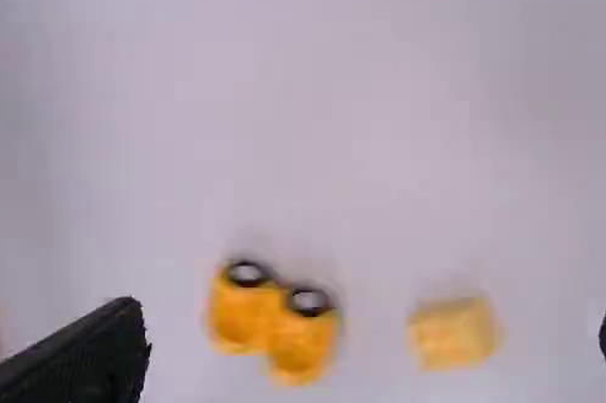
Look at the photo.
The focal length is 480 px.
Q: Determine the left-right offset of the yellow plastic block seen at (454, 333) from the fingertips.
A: About 4.7 cm to the right.
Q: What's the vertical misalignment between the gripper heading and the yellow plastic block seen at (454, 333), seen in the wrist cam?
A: Jog 15.3 cm down.
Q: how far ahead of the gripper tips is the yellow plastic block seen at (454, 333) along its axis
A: Roughly 13.8 cm ahead of the tips.
